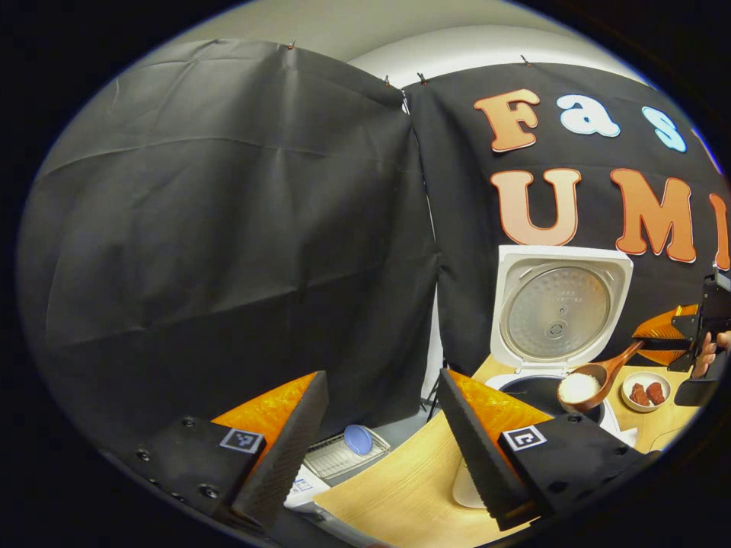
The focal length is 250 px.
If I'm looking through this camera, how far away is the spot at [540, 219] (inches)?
Approximately 26.8in.
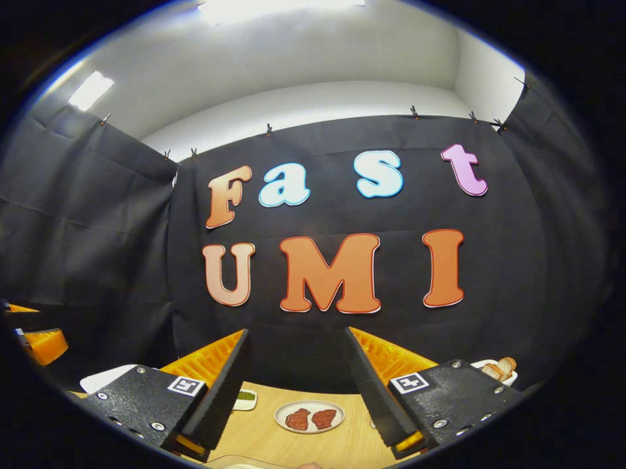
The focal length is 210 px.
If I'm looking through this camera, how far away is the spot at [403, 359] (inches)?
Approximately 3.3in.
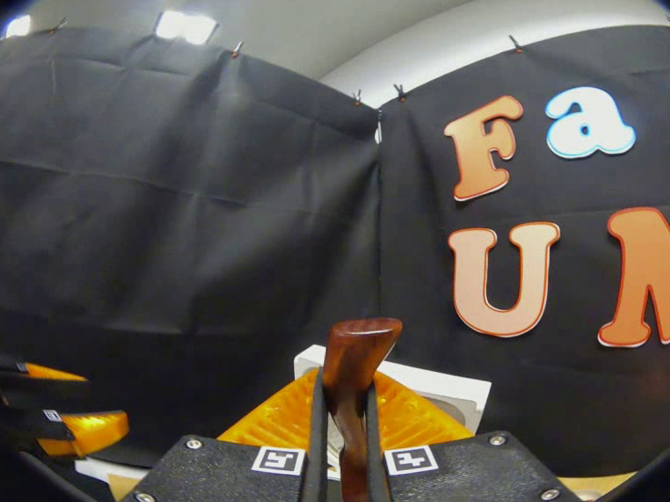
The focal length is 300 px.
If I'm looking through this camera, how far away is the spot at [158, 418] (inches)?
Approximately 23.9in.
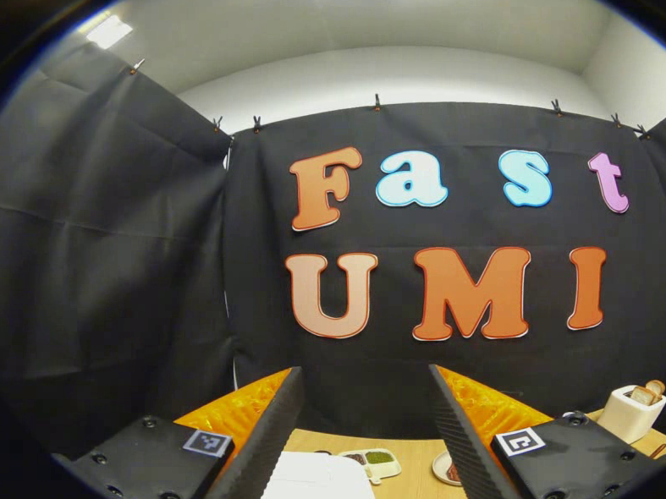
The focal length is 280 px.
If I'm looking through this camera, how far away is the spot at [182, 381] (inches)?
Approximately 29.2in.
